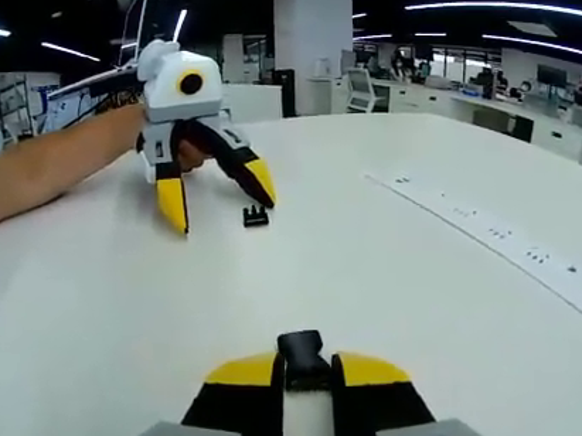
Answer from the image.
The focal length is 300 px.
Q1. Taking the long white power strip at column 493, row 235 as the closer one, how much farther is the spot at pixel column 469, row 211? A rough figure will do.
A1. about 40 mm

Q2. For this photo, is the spot at pixel column 330, row 350 or the spot at pixel column 252, row 98 closer to the camera?
A2. the spot at pixel column 330, row 350

Q3. What is the Euclidean distance between the long white power strip at column 493, row 235 and the spot at pixel column 139, row 357? A rough figure will do.
A3. about 265 mm

Q4. Estimate depth: the spot at pixel column 407, row 214. A rough figure will do.
A4. about 244 mm

Q5. depth of the spot at pixel column 139, row 357
A rough figure will do.
A5. about 125 mm

Q6. Compare the spot at pixel column 320, row 288 with the spot at pixel column 429, row 228: which one is closer to the camera?
A6. the spot at pixel column 320, row 288

